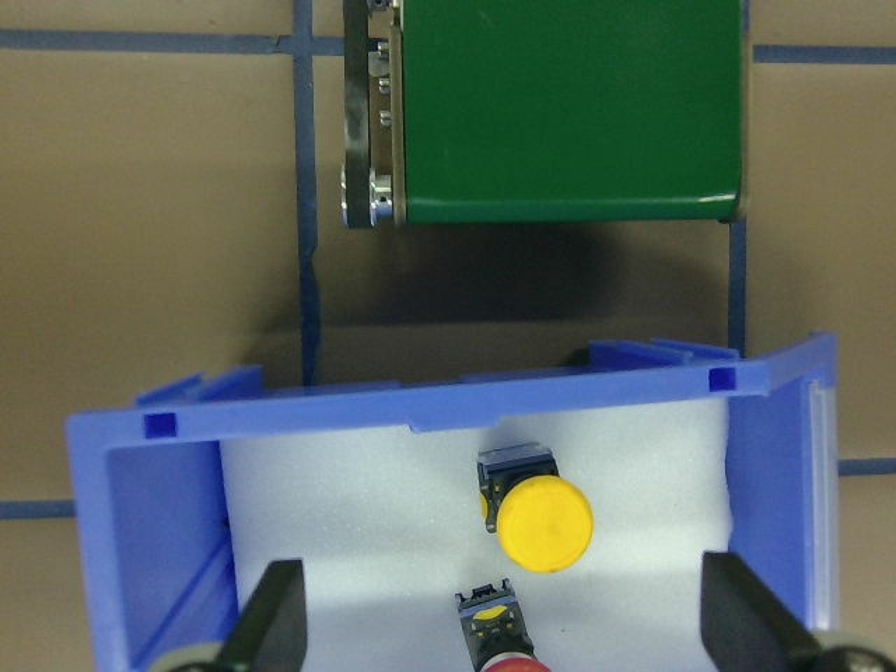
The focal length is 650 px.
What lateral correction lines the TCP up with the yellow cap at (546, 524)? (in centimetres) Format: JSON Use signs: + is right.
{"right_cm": 2.6}
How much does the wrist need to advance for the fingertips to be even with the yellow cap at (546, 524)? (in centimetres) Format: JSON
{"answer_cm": 9.8}
